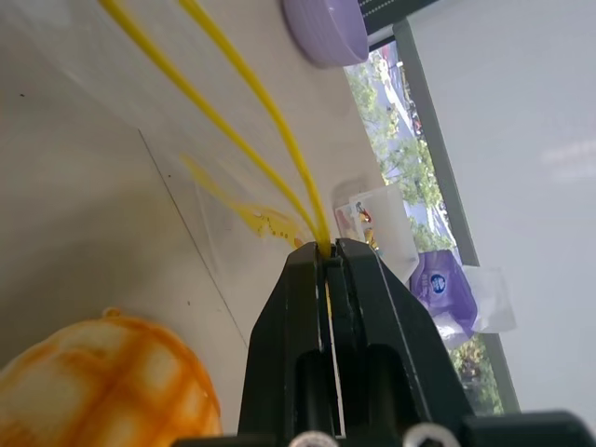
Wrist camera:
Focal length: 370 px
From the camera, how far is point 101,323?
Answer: Approximately 14.3 cm.
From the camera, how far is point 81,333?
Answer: Approximately 13.4 cm.
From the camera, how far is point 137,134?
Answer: Approximately 19.2 cm.
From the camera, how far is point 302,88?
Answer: Approximately 40.2 cm.
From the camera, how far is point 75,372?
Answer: Approximately 12.2 cm.
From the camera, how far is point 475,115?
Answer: Approximately 68.7 cm.
